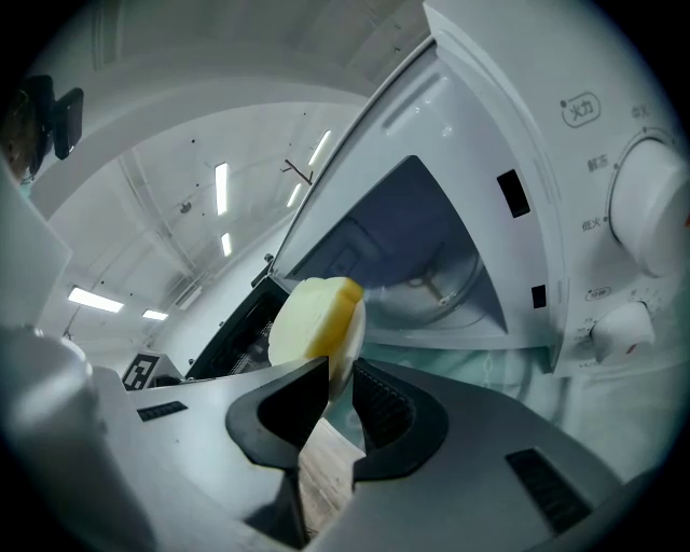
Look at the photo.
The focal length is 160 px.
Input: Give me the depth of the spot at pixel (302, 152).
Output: ~3.74 meters
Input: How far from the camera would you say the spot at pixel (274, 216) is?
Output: ~4.94 meters
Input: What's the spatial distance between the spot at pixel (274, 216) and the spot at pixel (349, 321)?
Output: ~5.69 meters
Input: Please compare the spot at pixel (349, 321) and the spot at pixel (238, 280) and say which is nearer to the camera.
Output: the spot at pixel (349, 321)
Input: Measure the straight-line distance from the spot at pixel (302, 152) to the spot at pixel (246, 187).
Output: ~1.76 meters
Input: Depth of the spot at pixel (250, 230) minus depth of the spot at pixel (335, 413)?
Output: ~4.44 meters
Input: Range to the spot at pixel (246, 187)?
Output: ~3.34 meters
